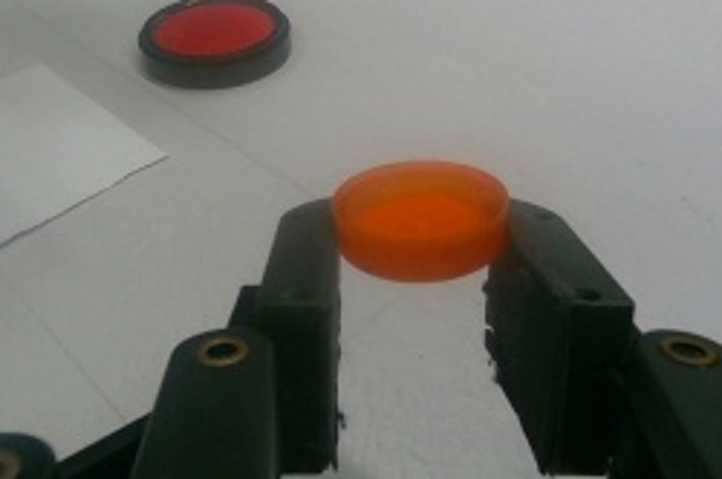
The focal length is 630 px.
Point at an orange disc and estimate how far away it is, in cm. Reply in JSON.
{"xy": [417, 209], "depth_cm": 10.8}
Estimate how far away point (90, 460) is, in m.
0.064
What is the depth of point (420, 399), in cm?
16.2
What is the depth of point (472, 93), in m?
0.269
